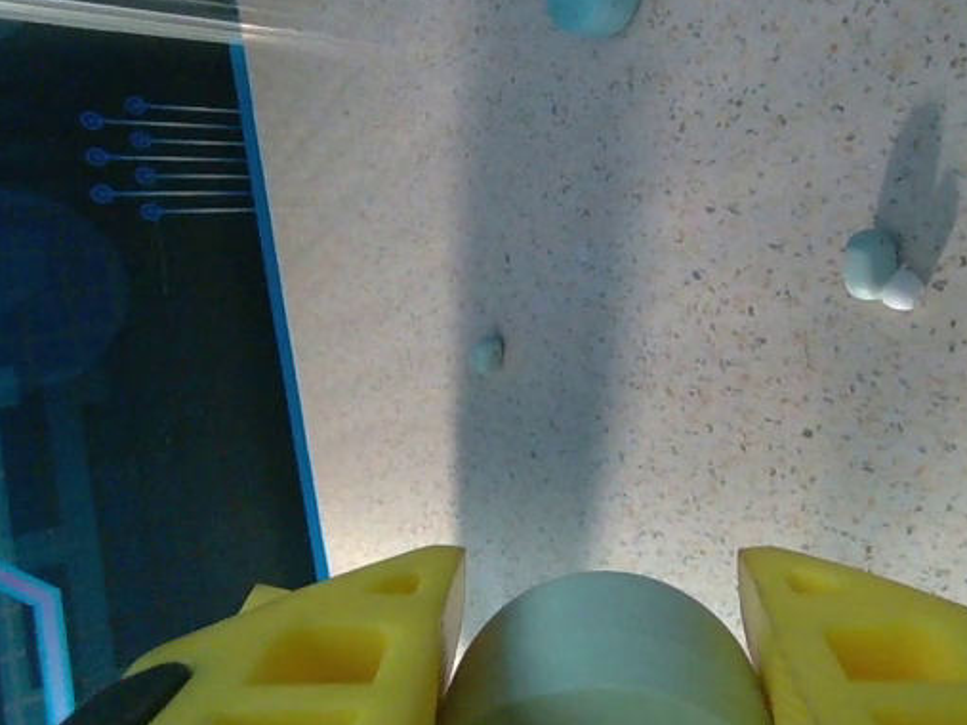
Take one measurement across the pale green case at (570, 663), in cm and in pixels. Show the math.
Physical span ≈ 3.2 cm
Edge pixels: (460, 663), (750, 663)
Span in the image = 750 − 460 = 290 px
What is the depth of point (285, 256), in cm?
69.3
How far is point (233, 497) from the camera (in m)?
0.72
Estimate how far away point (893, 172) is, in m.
0.23
